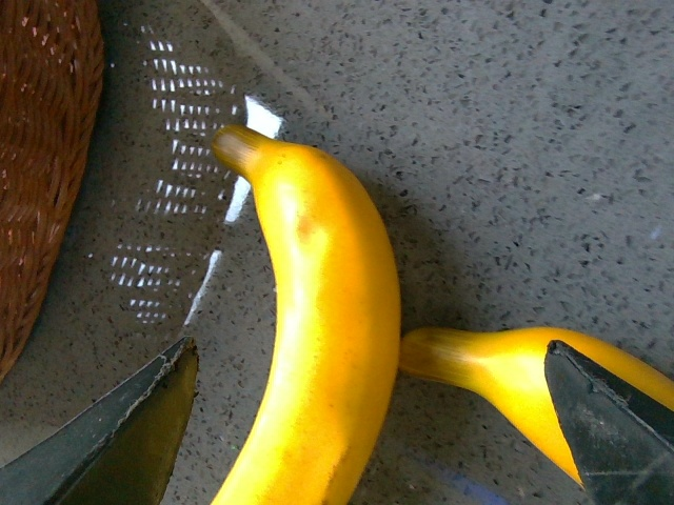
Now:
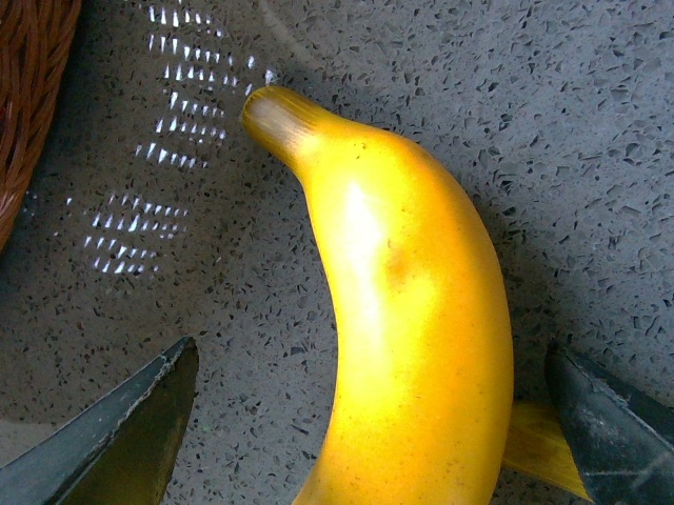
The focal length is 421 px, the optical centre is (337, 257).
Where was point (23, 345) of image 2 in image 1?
[69, 341]
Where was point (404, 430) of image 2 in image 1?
[313, 332]
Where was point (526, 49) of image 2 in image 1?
[402, 79]
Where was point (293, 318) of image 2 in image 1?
[262, 291]
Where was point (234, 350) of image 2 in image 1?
[222, 322]
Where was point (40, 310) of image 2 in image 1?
[81, 312]
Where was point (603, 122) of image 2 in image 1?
[458, 122]
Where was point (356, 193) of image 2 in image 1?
[278, 185]
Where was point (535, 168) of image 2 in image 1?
[417, 160]
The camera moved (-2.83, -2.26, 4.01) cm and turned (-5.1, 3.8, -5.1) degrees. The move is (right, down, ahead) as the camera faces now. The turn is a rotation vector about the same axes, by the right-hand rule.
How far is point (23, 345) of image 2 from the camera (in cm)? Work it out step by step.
In image 1: (69, 341)
Lens distortion: small
Corrected for the turn = (69, 341) rotated by (5.1, -3.8, 5.1) degrees = (26, 280)
Parallax in y = 280 − 345 = -65 px
Pixels from centre = 280 − 257 = 23 px
Depth = (focal length × move down − pixels from centre × move ahead) ÷ parallax = (421 × (-2.26) − 23 × 4.01) ÷ (-65) = (-951.46 − 92.23) ÷ (-65) = -1043.69 ÷ (-65) = 16.1 cm
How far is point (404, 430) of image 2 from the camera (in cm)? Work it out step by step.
In image 1: (313, 332)
Lens distortion: small
Corrected for the turn = (313, 332) rotated by (5.1, -3.8, 5.1) degrees = (280, 291)
Parallax in y = 291 − 430 = -139 px
Pixels from centre = 291 − 257 = 34 px
Depth = (focal length × move down − pixels from centre × move ahead) ÷ parallax = (421 × (-2.26) − 34 × 4.01) ÷ (-139) = (-951.46 − 136.34) ÷ (-139) = -1087.8 ÷ (-139) = 7.8 cm
